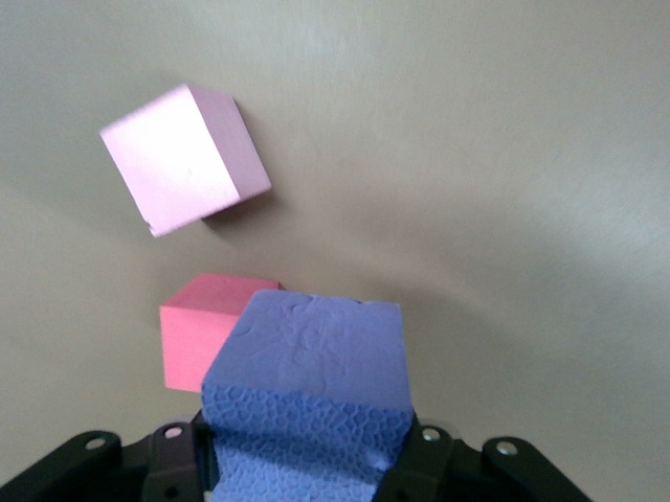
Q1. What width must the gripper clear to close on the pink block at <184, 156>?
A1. 7.8 centimetres wide.

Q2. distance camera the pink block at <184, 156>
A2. 21.8 centimetres, roughly.

